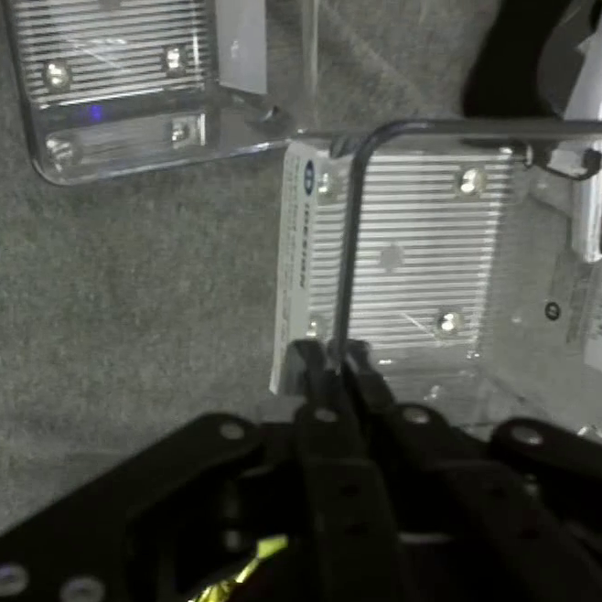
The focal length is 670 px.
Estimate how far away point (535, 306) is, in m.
0.223
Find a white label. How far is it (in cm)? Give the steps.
Location: (241, 34)
Edge pixels: (217, 39), (266, 37)
Apparent size = √((266 − 217)² + (39 − 37)²) = 49 px
Real size ≈ 2.3 cm
Depth = focal length × real size / apparent size = 670 × 2.3 / 49 = 31.4 cm
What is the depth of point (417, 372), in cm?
24.2
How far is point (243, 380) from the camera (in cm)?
37.8
